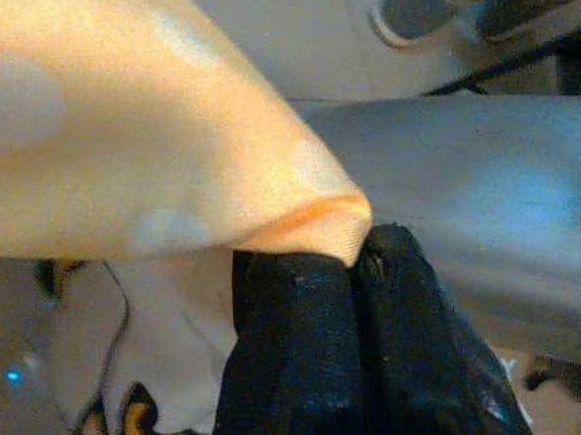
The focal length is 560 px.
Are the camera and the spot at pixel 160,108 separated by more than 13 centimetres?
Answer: No
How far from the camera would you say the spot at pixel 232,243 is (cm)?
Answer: 7.8 centimetres
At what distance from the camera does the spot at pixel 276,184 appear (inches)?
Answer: 3.0 inches
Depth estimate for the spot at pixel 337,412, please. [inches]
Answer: 2.4 inches
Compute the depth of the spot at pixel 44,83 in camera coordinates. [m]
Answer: 0.063 metres
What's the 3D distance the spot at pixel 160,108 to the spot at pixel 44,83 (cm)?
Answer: 1.3 centimetres
